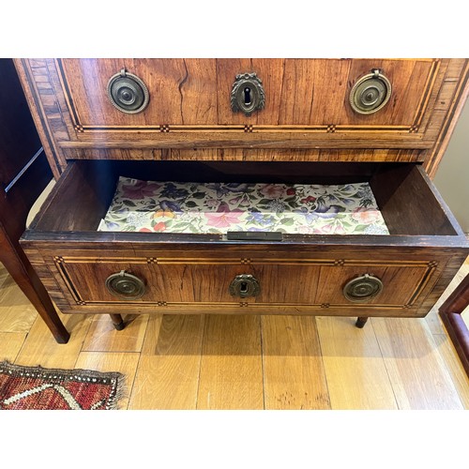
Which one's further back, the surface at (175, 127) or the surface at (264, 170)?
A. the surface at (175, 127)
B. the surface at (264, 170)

B

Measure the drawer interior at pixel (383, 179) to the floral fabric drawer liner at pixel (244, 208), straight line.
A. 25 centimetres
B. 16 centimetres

A

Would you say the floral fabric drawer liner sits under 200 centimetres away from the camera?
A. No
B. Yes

B

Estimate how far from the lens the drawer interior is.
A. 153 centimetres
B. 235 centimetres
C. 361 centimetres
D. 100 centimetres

D

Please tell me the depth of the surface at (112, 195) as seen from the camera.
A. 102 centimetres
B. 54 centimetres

A

